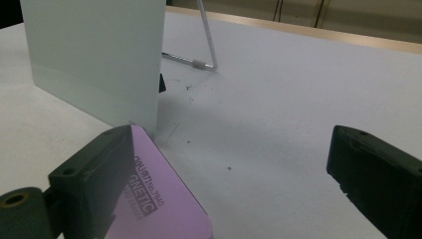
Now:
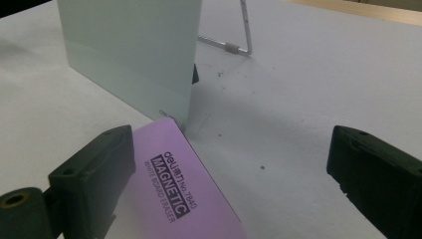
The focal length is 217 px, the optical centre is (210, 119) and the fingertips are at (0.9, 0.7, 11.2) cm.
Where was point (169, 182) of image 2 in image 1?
[137, 184]
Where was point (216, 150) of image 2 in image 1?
[185, 156]
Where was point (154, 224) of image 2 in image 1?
[121, 224]
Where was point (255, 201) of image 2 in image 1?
[223, 199]
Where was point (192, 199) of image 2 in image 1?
[160, 197]
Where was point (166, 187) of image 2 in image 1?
[134, 189]
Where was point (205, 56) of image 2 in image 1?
[173, 72]
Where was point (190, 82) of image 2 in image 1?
[157, 91]
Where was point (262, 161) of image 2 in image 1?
[229, 163]
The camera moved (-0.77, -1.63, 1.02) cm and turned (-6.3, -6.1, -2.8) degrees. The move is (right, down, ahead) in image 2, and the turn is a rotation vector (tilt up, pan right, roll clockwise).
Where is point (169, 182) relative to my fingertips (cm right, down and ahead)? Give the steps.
In image 1: (137, 184)
Lens distortion: small
With the camera's turn undone = (137, 184) rotated by (6.3, 6.1, 2.8) degrees = (161, 154)
Disparity in y = 154 − 182 = -28 px
Pixels from centre = 154 − 119 = 35 px
Depth = (focal length × move down − pixels from centre × move ahead) ÷ disparity = (217 × (-1.63) − 35 × 1.02) ÷ (-28) = (-353.71 − 35.7) ÷ (-28) = -389.41 ÷ (-28) = 13.9 cm
Right of the camera = (x − centre x) × depth ÷ focal length = (169 − 210) × 13.9 ÷ 217 = -2.6 cm
Down from the camera = (y − centre y) × depth ÷ focal length = (182 − 119) × 13.9 ÷ 217 = 4.0 cm
From the fingertips = (right, down, depth) − fingertips = (-2.6, 4.0, 13.9) − (0.9, 0.7, 11.2) = (-3.5, 3.3, 2.7) cm
Is that point where the fingertips would close? no
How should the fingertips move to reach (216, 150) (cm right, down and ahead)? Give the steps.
In image 1: (185, 156)
Lens distortion: small
With the camera's turn undone = (185, 156) rotated by (6.3, 6.1, 2.8) degrees = (207, 131)
Disparity in y = 131 − 150 = -19 px
Pixels from centre = 131 − 119 = 12 px
Depth = (focal length × move down − pixels from centre × move ahead) ÷ disparity = (217 × (-1.63) − 12 × 1.02) ÷ (-19) = (-353.71 − 12.24) ÷ (-19) = -365.95 ÷ (-19) = 19.3 cm
Right of the camera = (x − centre x) × depth ÷ focal length = (216 − 210) × 19.3 ÷ 217 = 0.5 cm
Down from the camera = (y − centre y) × depth ÷ focal length = (150 − 119) × 19.3 ÷ 217 = 2.8 cm
From the fingertips = (right, down, depth) − fingertips = (0.5, 2.8, 19.3) − (0.9, 0.7, 11.2) = (-0.4, 2.1, 8.1) cm
Is that point where the fingertips would close? no
